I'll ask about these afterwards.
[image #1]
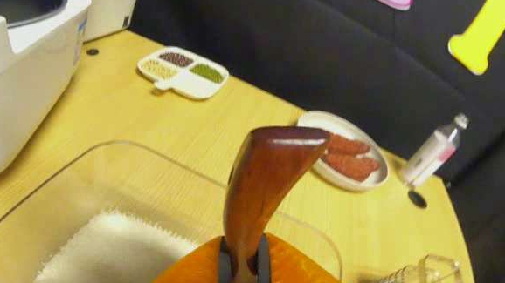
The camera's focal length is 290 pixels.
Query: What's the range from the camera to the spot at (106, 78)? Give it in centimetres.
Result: 41.7 centimeters
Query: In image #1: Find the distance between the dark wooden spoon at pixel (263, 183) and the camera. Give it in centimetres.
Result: 9.7 centimeters
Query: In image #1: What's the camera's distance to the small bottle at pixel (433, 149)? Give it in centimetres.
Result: 46.4 centimeters
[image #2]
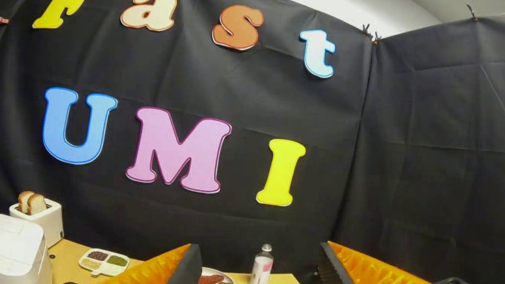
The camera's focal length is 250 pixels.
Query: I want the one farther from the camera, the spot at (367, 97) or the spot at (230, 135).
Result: The spot at (367, 97)
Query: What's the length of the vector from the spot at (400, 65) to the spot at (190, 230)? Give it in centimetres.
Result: 127.1 centimeters
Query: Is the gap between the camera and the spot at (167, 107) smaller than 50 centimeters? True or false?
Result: False
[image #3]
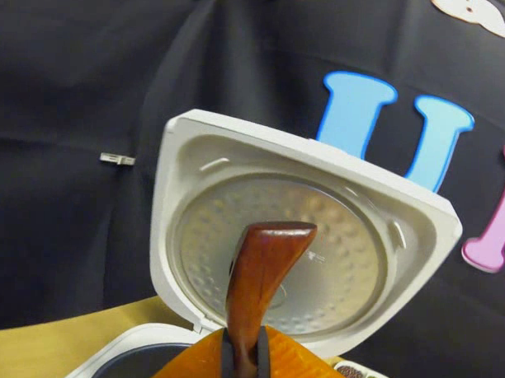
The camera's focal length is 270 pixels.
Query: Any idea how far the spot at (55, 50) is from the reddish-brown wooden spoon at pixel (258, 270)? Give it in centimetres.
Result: 86.1 centimeters
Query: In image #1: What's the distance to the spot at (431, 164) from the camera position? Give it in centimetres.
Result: 47.4 centimeters
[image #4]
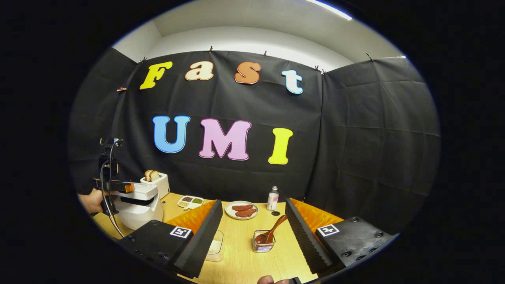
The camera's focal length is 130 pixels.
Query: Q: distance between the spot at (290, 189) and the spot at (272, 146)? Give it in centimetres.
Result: 44.2 centimeters
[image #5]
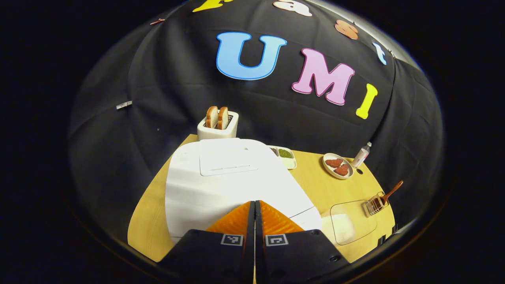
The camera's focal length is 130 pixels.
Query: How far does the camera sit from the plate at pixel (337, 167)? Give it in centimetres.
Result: 56.1 centimeters
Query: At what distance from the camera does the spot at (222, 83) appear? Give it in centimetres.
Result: 54.3 centimeters
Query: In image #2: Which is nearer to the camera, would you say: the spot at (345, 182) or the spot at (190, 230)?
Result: The spot at (190, 230)
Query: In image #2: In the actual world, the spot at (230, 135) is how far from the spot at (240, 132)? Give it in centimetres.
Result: 4.2 centimeters
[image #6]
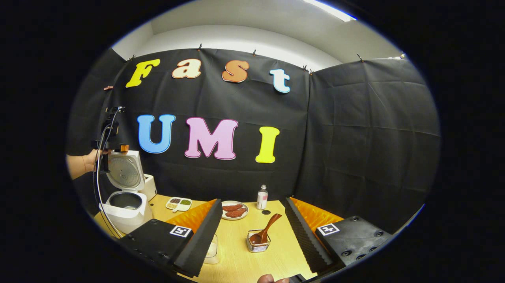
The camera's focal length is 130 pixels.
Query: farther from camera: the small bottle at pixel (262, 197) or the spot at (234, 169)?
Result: The spot at (234, 169)
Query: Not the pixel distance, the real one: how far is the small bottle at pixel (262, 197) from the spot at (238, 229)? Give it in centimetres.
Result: 26.1 centimeters
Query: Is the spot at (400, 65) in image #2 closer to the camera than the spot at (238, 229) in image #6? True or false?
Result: False
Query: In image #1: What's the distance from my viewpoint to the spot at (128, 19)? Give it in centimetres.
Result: 53.8 centimeters
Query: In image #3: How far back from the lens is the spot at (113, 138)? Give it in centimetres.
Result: 74.0 centimeters
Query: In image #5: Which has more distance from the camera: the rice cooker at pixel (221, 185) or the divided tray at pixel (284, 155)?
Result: The divided tray
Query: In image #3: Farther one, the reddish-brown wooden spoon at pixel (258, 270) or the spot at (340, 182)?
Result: The spot at (340, 182)
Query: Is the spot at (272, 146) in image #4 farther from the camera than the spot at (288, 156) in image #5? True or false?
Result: True
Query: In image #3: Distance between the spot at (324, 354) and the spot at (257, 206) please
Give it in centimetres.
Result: 19.1 centimeters
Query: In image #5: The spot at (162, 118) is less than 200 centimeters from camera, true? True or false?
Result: True
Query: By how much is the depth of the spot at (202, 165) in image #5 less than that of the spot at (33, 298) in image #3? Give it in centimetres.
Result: 45.5 centimeters
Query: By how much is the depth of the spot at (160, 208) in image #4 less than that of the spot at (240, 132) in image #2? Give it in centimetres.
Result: 51.2 centimeters
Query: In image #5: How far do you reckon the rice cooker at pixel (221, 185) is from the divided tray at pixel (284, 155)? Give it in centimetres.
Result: 45.6 centimeters
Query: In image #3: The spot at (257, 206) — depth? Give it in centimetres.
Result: 19.1 centimeters
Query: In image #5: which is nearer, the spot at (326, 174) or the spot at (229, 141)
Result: The spot at (229, 141)
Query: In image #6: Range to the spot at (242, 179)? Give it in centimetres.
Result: 90.5 centimeters
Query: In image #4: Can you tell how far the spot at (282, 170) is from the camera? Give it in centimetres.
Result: 94.9 centimeters
